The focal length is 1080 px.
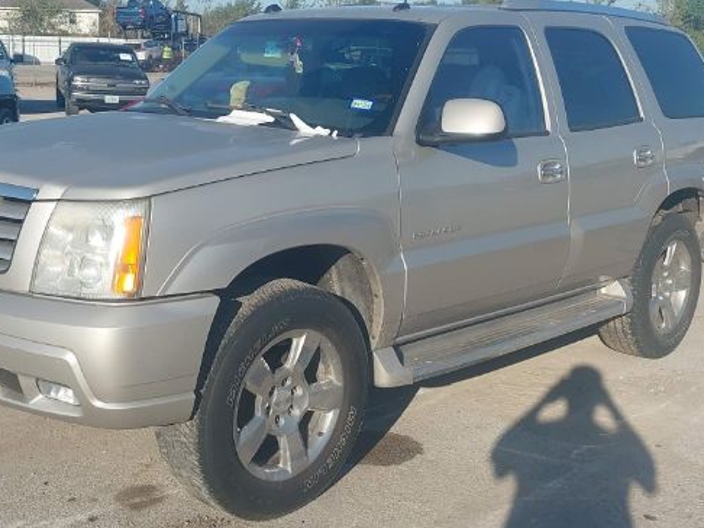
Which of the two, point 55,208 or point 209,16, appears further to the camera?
point 209,16

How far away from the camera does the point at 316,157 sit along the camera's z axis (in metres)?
4.34

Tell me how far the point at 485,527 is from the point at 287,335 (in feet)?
3.67

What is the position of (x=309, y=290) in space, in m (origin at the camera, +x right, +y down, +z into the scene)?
(-0.17, 0.10, 4.24)

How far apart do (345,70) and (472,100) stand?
0.71 metres

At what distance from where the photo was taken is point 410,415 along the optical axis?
5601mm

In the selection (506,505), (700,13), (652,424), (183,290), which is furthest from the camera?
(700,13)

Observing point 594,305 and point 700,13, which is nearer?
point 594,305

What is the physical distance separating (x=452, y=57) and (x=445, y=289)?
1.12 metres

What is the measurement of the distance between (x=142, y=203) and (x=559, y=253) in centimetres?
257

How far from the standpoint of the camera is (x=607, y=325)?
665cm

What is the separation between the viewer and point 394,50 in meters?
5.05

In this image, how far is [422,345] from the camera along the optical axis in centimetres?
498

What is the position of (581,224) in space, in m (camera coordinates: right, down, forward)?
(1.20, -0.21, 5.71)

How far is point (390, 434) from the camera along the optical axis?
17.5 feet

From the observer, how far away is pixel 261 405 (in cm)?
425

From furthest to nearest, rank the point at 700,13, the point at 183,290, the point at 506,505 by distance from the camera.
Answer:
the point at 700,13 → the point at 506,505 → the point at 183,290

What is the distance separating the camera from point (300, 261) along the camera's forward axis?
4510 mm

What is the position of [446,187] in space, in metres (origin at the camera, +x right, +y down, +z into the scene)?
(0.42, -0.34, 4.82)

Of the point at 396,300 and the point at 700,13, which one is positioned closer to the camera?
the point at 396,300

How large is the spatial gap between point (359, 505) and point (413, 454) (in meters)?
0.61

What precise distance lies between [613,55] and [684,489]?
2563 mm

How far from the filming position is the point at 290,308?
4.14 m
